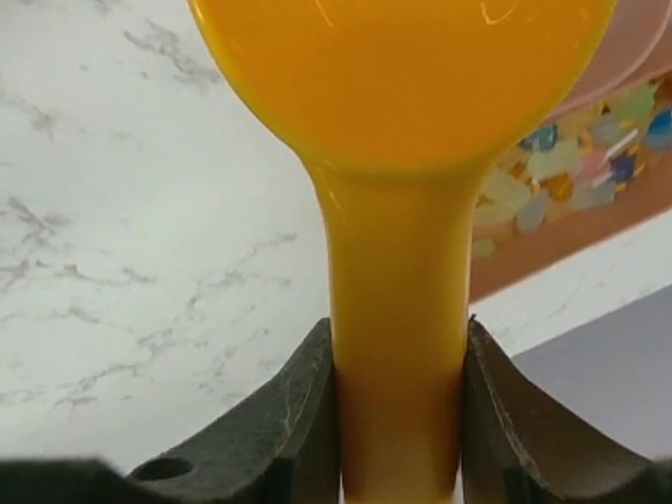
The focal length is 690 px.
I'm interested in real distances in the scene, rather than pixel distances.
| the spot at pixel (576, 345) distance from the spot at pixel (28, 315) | 41.7 cm. |
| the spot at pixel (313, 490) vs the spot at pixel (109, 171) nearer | The spot at pixel (313, 490). |
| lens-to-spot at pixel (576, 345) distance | 56.3 cm. |
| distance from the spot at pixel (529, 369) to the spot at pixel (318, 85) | 50.8 cm. |
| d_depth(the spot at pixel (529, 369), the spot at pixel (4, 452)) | 16.4 cm. |
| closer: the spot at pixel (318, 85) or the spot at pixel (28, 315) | The spot at pixel (318, 85). |
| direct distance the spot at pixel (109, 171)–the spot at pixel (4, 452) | 19.6 cm. |
